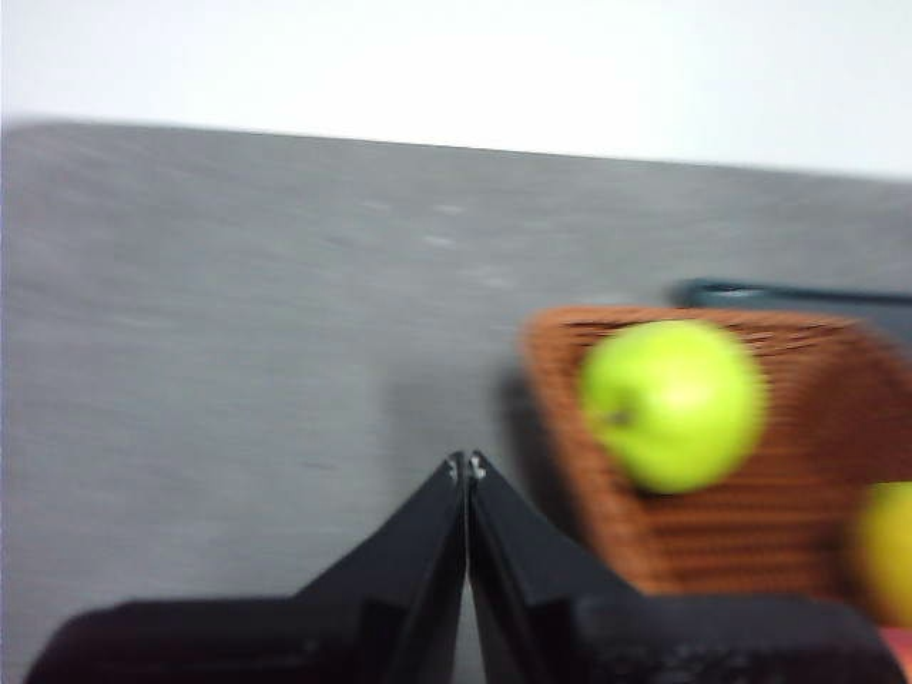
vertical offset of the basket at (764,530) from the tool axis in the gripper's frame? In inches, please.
4.0 in down
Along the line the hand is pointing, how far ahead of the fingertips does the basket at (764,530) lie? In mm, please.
119 mm
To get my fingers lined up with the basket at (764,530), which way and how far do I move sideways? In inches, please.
5.0 in to the right
